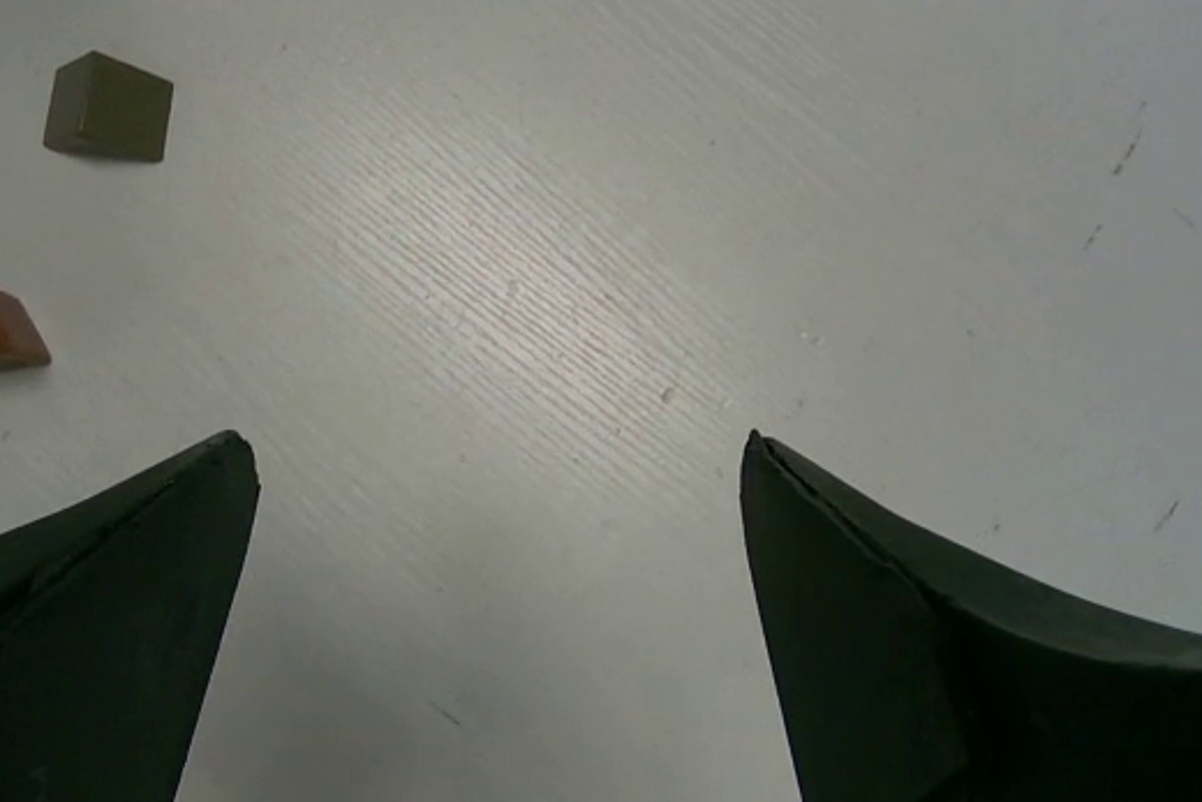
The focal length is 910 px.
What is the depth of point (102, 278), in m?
0.301
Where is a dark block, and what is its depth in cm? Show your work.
Pixel: (109, 105)
Opposite edges: (50, 97), (169, 117)
Span in pixels = sqrt((169 - 50)^2 + (117 - 97)^2) = 121 px
Physical span ≈ 3.9 cm
Distance from the camera = focal length * physical span / span in pixels = 910 * 3.9 / 121 = 29.3 cm
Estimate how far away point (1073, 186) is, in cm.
33.5
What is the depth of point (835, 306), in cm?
32.2
